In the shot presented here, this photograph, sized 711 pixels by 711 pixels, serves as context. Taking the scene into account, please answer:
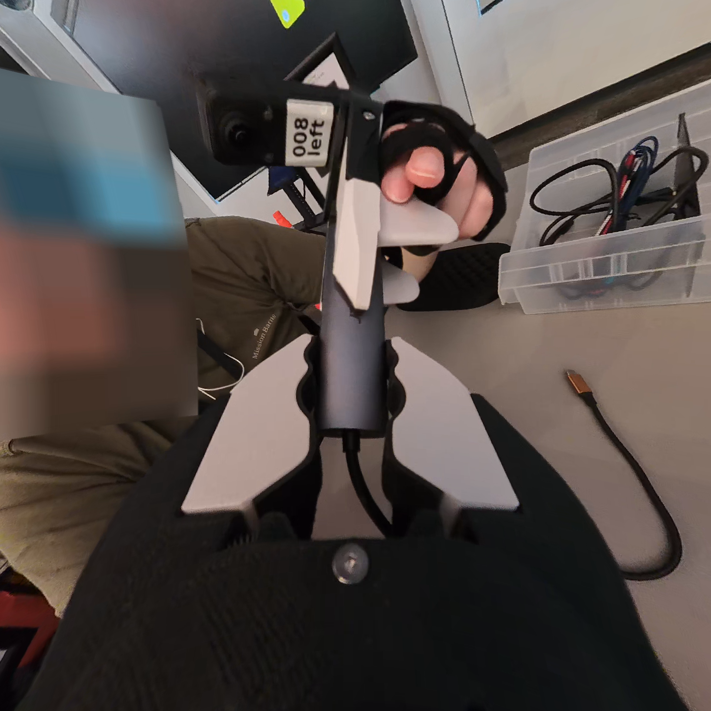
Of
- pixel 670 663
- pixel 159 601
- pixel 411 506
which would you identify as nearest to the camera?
pixel 159 601

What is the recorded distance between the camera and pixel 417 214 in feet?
0.48

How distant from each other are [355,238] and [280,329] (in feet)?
1.17

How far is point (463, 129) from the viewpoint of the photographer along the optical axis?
0.551 ft

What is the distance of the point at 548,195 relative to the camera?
413 mm

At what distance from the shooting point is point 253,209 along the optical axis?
286.3cm

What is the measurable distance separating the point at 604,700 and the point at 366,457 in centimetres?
33.3

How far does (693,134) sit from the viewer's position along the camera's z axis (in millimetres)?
316

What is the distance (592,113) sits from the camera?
190.7 cm

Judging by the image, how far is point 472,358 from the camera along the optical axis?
0.37 metres

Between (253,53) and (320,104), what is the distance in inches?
60.48

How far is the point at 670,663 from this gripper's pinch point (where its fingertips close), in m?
0.26

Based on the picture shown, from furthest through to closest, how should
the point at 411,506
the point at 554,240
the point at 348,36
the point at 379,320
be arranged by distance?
1. the point at 348,36
2. the point at 554,240
3. the point at 379,320
4. the point at 411,506

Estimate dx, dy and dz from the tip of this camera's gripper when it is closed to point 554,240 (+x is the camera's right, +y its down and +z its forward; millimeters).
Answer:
(268, -147, 253)

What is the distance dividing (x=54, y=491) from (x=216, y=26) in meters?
1.72

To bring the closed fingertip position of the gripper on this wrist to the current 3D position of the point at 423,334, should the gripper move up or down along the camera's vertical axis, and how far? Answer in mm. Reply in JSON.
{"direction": "up", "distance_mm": 24}

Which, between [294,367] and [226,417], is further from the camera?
[294,367]

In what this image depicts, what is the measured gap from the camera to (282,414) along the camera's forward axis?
0.282ft

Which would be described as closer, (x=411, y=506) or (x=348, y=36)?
(x=411, y=506)

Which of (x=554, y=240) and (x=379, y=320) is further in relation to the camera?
(x=554, y=240)

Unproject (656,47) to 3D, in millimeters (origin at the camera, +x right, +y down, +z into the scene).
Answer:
(1720, -1765, 1708)

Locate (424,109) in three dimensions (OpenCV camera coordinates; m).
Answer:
(0.038, -0.136, 0.165)

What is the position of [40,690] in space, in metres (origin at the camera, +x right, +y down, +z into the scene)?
(-0.043, 0.046, 0.041)

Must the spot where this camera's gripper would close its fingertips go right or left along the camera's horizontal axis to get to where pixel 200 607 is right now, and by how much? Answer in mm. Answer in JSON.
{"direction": "left", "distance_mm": 22}

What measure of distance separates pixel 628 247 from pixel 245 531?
0.34 m

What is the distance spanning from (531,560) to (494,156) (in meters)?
0.20

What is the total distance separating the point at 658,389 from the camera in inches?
9.77
